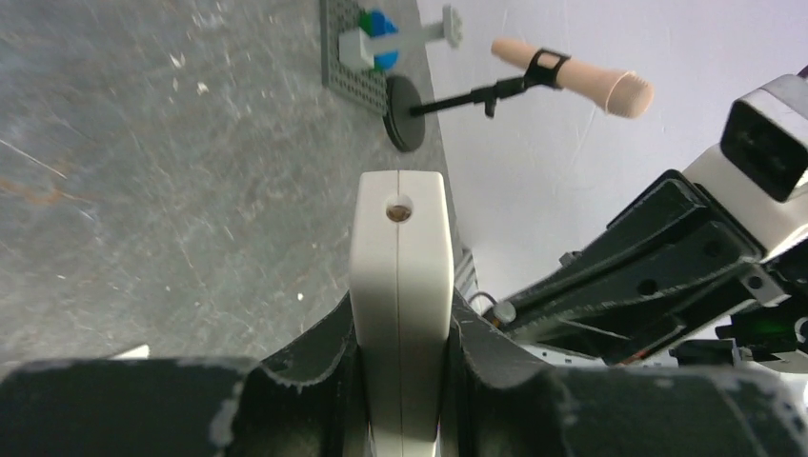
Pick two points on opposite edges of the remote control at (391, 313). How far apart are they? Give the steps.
Real span ≈ 2.0 cm
Endpoints: (353, 313), (451, 313)
Apparent span = 451 - 353 = 98 px
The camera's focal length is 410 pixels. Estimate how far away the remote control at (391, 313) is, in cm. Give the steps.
Depth = focal length × real span / apparent span = 410 × 2.0 / 98 = 8.4 cm
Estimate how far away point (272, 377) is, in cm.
3.9
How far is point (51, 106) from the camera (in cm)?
22.9
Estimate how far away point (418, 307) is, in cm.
8.2
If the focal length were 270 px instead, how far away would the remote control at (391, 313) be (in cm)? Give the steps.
Depth = focal length × real span / apparent span = 270 × 2.0 / 98 = 5.5 cm
